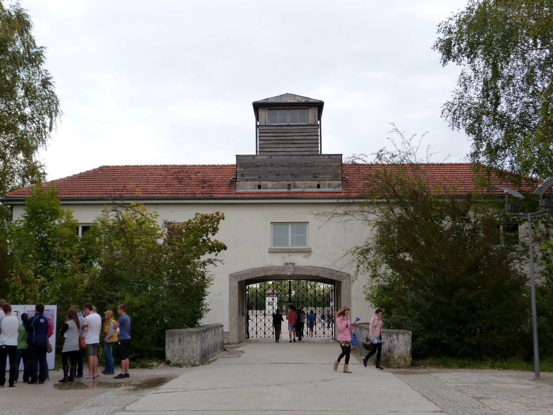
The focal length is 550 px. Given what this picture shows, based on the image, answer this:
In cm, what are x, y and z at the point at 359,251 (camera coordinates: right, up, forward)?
(301, -159, 1982)

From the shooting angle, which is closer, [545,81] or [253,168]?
[545,81]

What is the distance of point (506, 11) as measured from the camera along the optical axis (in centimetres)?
1704

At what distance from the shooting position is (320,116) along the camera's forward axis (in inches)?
1022

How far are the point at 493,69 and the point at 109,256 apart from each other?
13.3 m

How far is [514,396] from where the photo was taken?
9.72 meters

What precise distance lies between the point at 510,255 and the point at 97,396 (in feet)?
37.5

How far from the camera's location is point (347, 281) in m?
22.2

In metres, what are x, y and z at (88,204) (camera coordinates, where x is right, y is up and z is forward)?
(-7.84, 0.14, 22.93)

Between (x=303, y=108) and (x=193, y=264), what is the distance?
39.9 feet

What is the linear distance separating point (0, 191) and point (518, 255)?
762 inches

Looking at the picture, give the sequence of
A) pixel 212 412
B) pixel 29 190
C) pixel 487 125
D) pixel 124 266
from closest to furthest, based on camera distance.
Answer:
pixel 212 412 → pixel 124 266 → pixel 487 125 → pixel 29 190

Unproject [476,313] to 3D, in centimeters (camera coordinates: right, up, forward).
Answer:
(518, -274, 1426)

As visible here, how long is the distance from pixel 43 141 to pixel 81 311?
34.5 feet

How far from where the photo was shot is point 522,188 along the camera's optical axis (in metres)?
21.0

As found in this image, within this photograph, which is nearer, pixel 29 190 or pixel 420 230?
pixel 420 230

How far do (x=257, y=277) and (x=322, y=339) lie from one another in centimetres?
616

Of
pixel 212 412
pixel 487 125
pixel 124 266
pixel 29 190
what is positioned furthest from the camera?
pixel 29 190

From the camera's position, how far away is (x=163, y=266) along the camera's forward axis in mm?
15294

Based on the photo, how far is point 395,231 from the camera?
17682 mm

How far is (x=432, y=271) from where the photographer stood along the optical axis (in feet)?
48.1

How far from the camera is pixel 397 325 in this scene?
15011mm

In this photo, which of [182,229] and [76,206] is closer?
[182,229]
